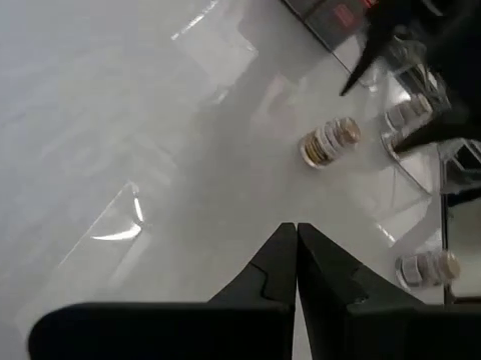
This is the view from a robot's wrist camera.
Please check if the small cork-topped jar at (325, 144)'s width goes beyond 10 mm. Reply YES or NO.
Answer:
YES
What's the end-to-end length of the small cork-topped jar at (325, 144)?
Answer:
Approximately 65 mm
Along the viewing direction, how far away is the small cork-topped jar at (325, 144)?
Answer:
Approximately 331 mm
